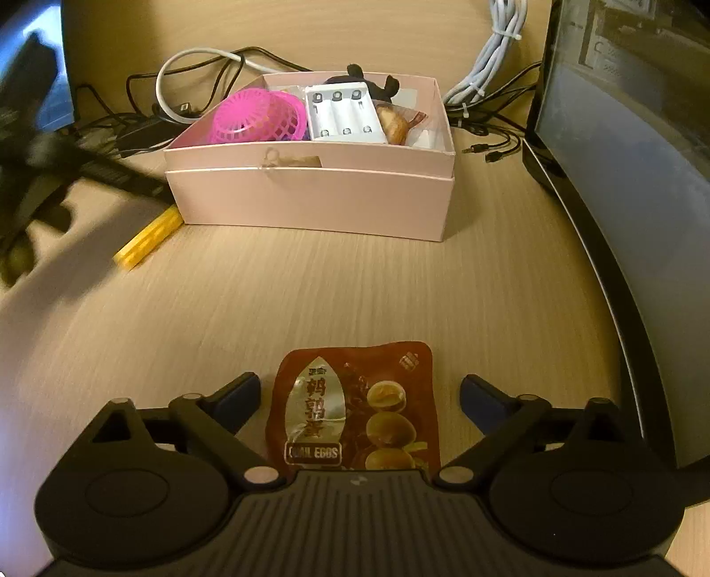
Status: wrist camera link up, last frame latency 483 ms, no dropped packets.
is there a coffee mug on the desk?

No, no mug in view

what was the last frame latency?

483 ms

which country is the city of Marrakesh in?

Morocco

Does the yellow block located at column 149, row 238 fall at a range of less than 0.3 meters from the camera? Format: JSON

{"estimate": true}

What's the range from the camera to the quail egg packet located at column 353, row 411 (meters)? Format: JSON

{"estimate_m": 0.137}

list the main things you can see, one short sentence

A pink box holding assorted items, a red-brown quail egg packet, a yellow stick-like object, cables, screens and black gripper parts.

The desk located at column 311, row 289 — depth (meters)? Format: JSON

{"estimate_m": 0.202}

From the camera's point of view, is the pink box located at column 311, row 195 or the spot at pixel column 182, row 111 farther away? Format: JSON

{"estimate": "spot at pixel column 182, row 111"}

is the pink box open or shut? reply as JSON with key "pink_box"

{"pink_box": "open"}

